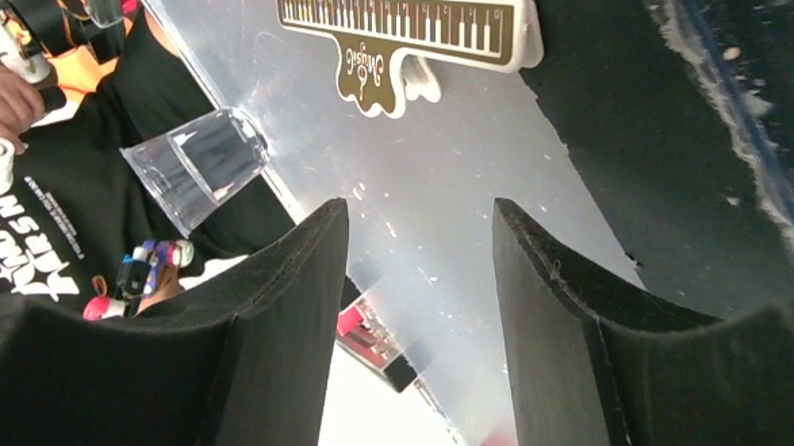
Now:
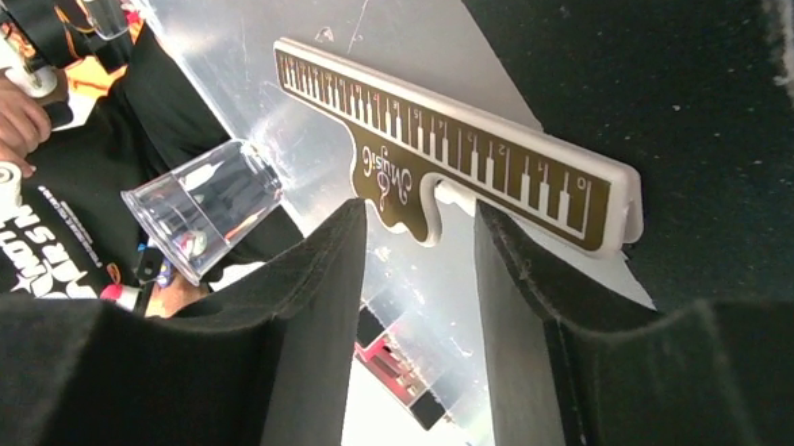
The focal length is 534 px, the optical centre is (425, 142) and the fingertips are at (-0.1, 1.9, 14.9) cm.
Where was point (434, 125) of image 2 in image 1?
[399, 8]
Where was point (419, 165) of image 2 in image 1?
[389, 47]
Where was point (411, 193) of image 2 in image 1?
[383, 74]
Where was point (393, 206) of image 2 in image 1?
[369, 91]
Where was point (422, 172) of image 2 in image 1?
[391, 52]
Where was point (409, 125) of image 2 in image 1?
[381, 16]
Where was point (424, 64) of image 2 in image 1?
out of view
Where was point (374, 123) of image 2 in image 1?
[355, 25]
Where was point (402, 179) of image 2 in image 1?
[376, 64]
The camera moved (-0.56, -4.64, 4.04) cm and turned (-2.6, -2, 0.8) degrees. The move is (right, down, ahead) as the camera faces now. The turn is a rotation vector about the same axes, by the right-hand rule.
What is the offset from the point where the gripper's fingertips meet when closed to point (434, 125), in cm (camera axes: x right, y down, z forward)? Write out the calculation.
In image 1: (399, 8)
Lens distortion: small
Without the rotation = (399, 8) rotated by (2.6, 2, -0.8) degrees = (415, -18)
Shift in y = -18 − 125 = -143 px
Pixels from centre = -18 − 142 = -160 px
Depth = (focal length × move down − pixels from centre × move ahead) / shift = (534 × (-4.64) − (-160) × 4.04) / (-143) = (-2477.76 − (-646.4)) / (-143) = -1831.36 / (-143) = 12.8 cm
Right of the camera = (x − centre x) × depth / focal length = (434 − 425) × 12.8 / 534 = 0.2 cm
Down from the camera = (y − centre y) × depth / focal length = (125 − 142) × 12.8 / 534 = -0.4 cm
From the fingertips = (right, down, depth) − fingertips = (0.2, -0.4, 12.8) − (-0.1, 1.9, 14.9) = (0.3, -2.3, -2.1) cm
Is that point where the fingertips would close? no
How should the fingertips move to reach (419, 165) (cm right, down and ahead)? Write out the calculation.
In image 1: (389, 47)
Lens distortion: small
Without the rotation = (389, 47) rotated by (2.6, 2, -0.8) degrees = (406, 22)
Shift in y = 22 − 165 = -143 px
Pixels from centre = 22 − 142 = -120 px
Depth = (focal length × move down − pixels from centre × move ahead) / shift = (534 × (-4.64) − (-120) × 4.04) / (-143) = (-2477.76 − (-484.8)) / (-143) = -1992.96 / (-143) = 13.9 cm
Right of the camera = (x − centre x) × depth / focal length = (419 − 425) × 13.9 / 534 = -0.2 cm
Down from the camera = (y − centre y) × depth / focal length = (165 − 142) × 13.9 / 534 = 0.6 cm
From the fingertips = (right, down, depth) − fingertips = (-0.2, 0.6, 13.9) − (-0.1, 1.9, 14.9) = (-0.1, -1.3, -1.0) cm
Is that point where the fingertips would close? maybe
